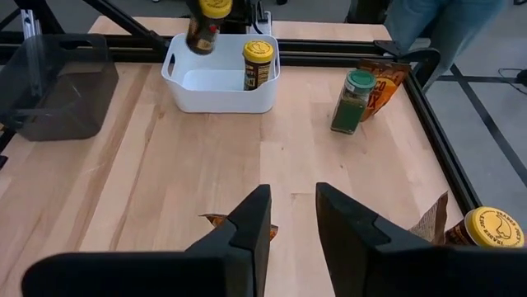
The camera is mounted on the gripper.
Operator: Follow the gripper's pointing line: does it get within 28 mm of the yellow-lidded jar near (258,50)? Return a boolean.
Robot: false
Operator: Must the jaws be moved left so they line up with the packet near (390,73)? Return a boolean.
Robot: false
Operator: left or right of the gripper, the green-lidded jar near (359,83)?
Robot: right
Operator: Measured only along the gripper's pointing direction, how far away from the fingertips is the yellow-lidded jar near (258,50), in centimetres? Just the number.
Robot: 36.4
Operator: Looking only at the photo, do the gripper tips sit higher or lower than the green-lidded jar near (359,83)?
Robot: lower
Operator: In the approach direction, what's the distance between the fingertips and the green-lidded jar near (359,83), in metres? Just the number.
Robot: 0.310
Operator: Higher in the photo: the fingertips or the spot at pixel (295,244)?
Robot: the fingertips
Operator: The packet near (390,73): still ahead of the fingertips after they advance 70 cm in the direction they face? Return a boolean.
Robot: false
